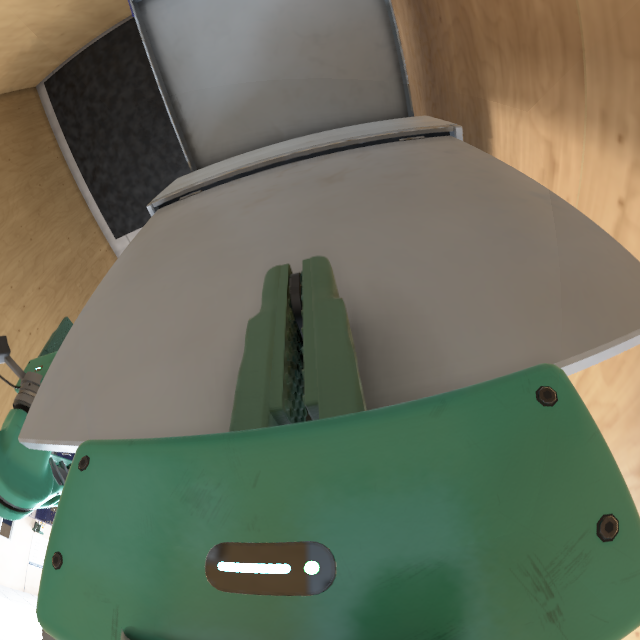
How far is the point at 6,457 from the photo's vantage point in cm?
16.0

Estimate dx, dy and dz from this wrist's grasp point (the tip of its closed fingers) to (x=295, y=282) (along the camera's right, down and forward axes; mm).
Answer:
(0, 14, -34)

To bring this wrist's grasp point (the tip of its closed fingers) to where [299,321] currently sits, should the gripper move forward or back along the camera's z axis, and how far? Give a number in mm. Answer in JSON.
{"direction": "back", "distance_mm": 39}

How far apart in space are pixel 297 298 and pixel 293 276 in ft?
0.04

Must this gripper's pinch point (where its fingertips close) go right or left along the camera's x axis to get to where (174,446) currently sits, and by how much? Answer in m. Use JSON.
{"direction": "left", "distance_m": 0.019}

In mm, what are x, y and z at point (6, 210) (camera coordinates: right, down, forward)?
(-1238, -432, 702)

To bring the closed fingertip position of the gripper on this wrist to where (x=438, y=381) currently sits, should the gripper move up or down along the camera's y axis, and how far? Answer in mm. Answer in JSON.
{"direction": "down", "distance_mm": 50}

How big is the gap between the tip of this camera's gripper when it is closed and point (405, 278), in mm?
53

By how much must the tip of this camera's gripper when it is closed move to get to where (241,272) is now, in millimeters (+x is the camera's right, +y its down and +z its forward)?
(-43, -4, 50)

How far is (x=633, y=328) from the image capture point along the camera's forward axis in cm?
9.2

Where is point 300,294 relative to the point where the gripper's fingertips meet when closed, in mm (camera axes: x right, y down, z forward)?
(2, 18, -39)

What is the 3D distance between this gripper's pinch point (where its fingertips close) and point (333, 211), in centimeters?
10.3

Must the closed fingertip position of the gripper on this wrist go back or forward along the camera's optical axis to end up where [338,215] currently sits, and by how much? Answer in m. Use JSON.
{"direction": "forward", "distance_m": 0.077}

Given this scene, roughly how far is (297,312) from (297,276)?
16 mm

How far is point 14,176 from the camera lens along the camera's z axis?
72.0 cm

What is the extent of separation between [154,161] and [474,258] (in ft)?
4.81

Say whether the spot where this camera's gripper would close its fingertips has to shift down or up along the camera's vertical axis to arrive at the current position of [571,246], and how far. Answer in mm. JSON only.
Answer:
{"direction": "up", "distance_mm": 18}

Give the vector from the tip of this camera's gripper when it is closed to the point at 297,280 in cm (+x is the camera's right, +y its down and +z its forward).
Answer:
(0.0, 1.3, -3.4)

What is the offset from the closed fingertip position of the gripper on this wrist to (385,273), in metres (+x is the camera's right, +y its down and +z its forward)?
(0.043, 0.002, 0.016)

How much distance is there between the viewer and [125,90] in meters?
0.88
